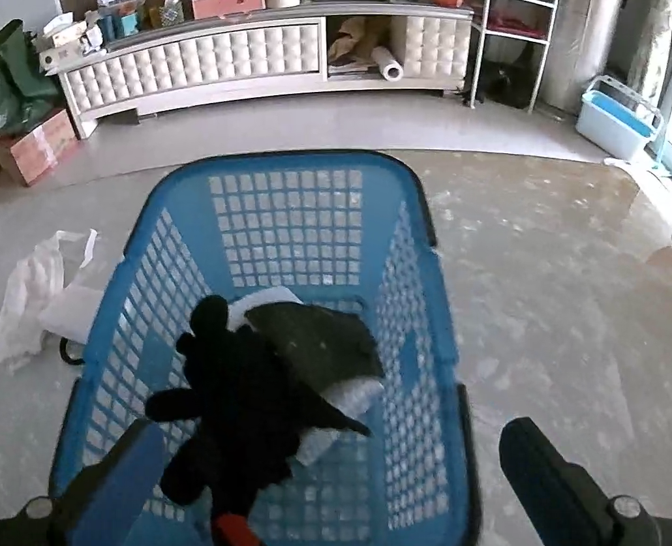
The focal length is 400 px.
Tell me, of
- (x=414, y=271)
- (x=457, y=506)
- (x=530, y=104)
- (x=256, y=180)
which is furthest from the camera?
(x=530, y=104)

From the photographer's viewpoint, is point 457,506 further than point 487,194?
No

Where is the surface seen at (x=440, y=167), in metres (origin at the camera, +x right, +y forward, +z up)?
(0.129, 0.473, 0.131)

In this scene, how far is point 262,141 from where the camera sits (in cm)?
132.4

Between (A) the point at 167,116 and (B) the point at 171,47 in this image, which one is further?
(A) the point at 167,116

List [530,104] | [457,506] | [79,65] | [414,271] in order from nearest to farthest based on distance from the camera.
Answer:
[457,506] < [414,271] < [79,65] < [530,104]

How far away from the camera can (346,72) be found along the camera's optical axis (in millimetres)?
1494

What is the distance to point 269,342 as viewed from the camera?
24.1cm

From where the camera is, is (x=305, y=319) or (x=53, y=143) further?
(x=53, y=143)

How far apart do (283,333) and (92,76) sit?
5.421 feet

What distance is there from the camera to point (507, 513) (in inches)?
8.65

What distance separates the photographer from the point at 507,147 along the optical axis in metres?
1.312

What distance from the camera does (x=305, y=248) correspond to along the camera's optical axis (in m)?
0.312

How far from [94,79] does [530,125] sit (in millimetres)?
1795

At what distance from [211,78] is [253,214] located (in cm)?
140.4

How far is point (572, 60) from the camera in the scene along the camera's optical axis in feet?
4.286

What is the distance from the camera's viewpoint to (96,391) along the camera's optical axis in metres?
0.159

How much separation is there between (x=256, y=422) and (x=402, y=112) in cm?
146.0

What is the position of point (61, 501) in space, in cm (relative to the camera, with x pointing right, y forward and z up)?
(-5.8, 5.9, -4.6)

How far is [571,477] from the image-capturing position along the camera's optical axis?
0.226ft

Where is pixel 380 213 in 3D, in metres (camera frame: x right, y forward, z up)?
(0.031, 0.276, 0.041)

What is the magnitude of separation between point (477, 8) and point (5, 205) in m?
1.596

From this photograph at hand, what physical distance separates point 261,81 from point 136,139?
548 millimetres
